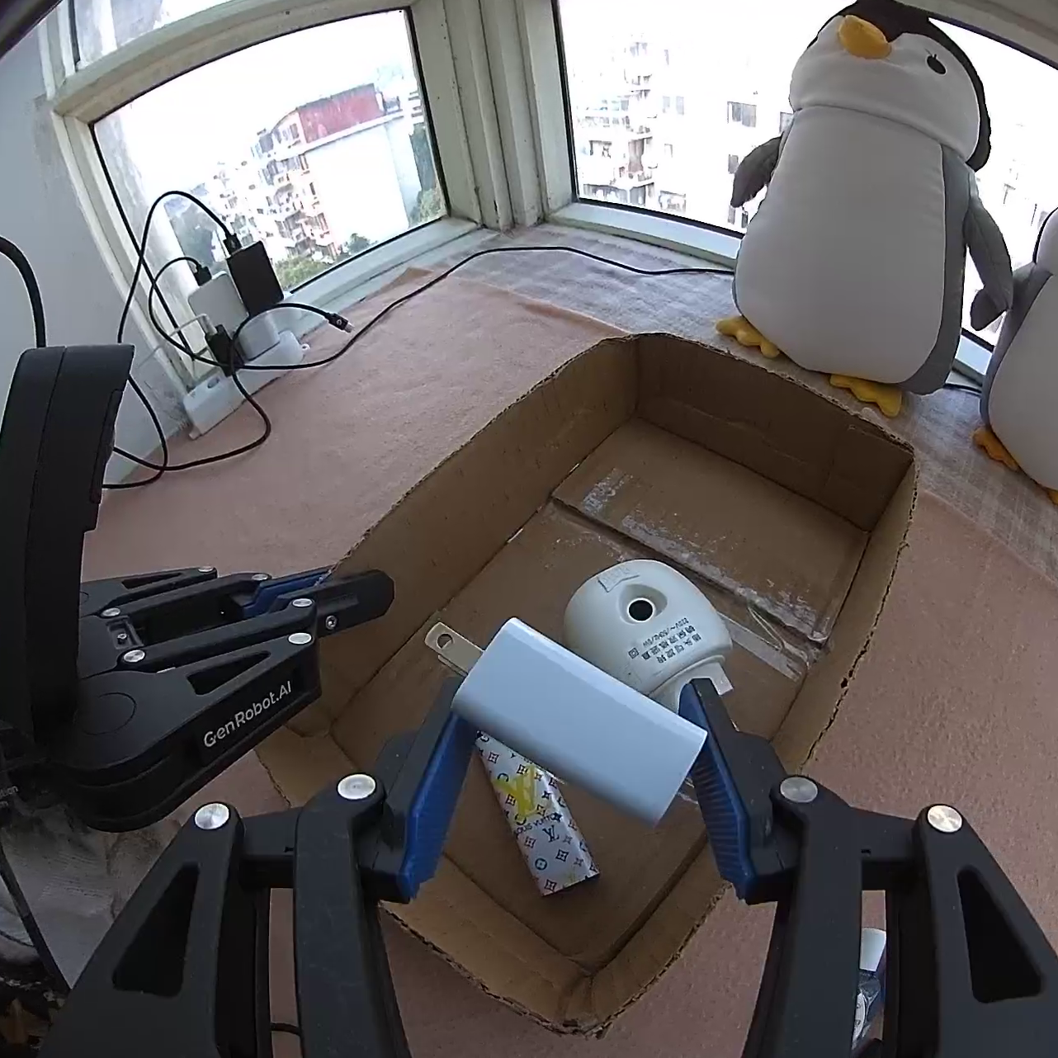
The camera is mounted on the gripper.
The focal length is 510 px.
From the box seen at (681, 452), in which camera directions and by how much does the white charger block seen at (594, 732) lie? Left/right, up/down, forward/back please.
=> Left 2.2 in, down 3.6 in, back 7.2 in
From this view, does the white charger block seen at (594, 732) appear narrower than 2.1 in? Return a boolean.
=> True
